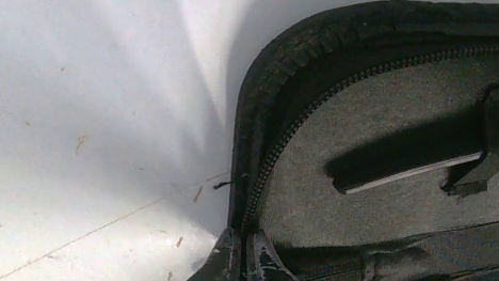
**From the jaws, how far left or right is the case at x=435, y=126? (Unit: centimetres) No need to be exact. Format: JSON Use signs: + is right.**
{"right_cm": 6}

**How much distance separates the camera from the case at x=435, y=126? (Unit: centimetres) No need to be exact. Format: JSON**
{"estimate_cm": 14}

